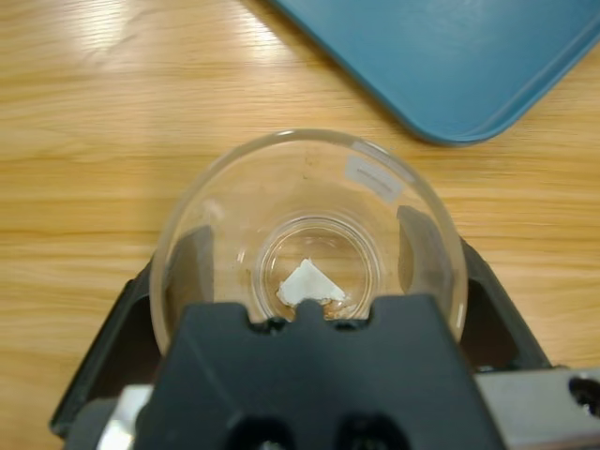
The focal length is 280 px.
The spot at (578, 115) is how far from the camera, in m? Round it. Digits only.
0.14
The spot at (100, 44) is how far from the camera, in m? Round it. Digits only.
0.17
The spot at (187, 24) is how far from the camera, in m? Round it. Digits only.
0.17
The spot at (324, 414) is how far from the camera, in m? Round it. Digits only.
0.04
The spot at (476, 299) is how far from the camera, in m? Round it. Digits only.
0.08
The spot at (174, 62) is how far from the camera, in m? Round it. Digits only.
0.17
